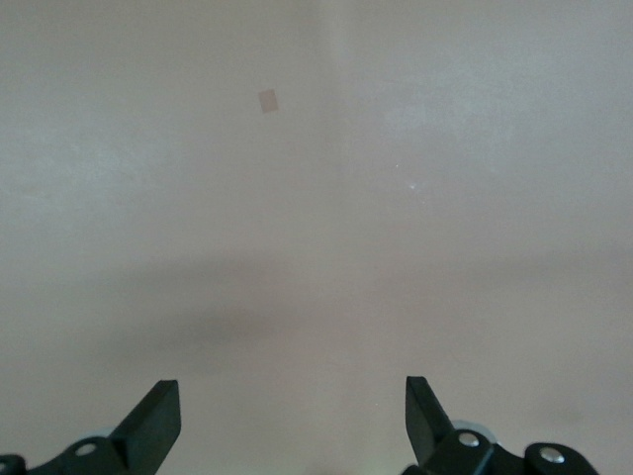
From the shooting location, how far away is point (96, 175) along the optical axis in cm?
57.6

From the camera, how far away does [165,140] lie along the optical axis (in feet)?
1.86

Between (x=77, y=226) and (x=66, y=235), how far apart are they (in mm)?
23

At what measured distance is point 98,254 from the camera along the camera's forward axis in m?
0.60

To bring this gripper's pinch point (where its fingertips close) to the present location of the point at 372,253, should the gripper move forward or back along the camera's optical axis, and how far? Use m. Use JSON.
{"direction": "forward", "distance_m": 0.430}

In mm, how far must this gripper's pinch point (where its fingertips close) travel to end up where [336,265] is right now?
436

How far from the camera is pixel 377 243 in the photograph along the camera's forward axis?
59.2 centimetres

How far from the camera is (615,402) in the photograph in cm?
63.5

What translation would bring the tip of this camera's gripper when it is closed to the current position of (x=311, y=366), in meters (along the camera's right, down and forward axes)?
(-0.004, 0.142, 0.464)

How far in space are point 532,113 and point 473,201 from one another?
0.496ft

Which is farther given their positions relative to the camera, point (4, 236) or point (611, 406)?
point (611, 406)

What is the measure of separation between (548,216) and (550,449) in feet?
1.88

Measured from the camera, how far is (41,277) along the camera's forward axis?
60.5cm

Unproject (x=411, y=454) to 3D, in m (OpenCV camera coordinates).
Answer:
(0.159, 0.367, 0.656)

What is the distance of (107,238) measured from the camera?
59.3cm

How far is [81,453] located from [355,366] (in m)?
0.56

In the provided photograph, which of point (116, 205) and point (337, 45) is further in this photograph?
point (116, 205)

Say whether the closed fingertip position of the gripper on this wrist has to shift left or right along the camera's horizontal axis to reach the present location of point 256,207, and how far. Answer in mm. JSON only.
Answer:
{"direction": "left", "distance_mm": 85}

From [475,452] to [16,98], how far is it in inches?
28.28

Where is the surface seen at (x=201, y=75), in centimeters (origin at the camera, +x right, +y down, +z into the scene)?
(-17.1, -24.0, 55.0)

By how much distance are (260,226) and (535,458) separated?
1.704ft

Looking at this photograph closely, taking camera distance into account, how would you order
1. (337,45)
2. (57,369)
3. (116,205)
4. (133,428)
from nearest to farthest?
1. (133,428)
2. (337,45)
3. (116,205)
4. (57,369)

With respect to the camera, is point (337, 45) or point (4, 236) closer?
point (337, 45)

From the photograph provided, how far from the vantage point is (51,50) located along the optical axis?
54.6 centimetres

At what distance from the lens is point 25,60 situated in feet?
1.80

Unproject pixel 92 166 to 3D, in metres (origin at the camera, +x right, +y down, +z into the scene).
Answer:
(-0.343, -0.113, 0.574)

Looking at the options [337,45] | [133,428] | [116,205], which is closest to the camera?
[133,428]
